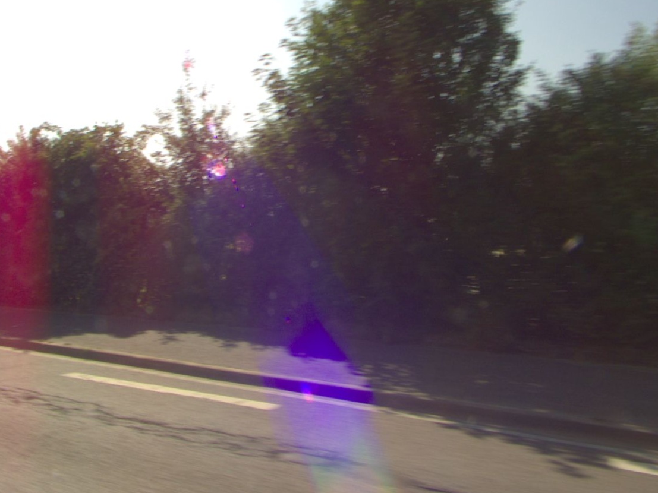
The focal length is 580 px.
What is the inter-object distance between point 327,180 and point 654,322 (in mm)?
4698

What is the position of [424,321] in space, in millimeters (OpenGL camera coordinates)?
(1456, -1130, -9417)

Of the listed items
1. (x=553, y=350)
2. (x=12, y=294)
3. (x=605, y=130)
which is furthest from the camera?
(x=12, y=294)

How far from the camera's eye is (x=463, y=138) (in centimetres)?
953

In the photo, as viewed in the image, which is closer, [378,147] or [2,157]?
[378,147]

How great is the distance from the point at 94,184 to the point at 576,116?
9710mm

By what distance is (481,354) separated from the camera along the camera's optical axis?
27.2 feet

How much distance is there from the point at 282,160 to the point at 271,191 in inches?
35.0

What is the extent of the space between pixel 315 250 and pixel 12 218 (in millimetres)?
8563

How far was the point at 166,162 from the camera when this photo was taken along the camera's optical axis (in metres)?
13.5

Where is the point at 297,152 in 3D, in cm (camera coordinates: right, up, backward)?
(-53, 147, -948)

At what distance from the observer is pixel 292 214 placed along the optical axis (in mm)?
10627

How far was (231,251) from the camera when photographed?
10.9m

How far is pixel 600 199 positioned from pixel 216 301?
266 inches

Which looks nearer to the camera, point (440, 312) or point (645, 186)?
point (645, 186)

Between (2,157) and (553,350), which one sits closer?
(553,350)

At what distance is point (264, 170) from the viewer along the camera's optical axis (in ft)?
33.9

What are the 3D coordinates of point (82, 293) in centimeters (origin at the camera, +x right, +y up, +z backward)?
(-568, -105, -1290)

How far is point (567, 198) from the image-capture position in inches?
318

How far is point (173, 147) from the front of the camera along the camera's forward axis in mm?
13133

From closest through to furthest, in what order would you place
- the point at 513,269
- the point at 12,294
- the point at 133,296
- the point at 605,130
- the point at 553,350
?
the point at 605,130
the point at 553,350
the point at 513,269
the point at 133,296
the point at 12,294

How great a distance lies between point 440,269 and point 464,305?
676 millimetres

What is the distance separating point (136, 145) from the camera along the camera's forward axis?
14455 mm
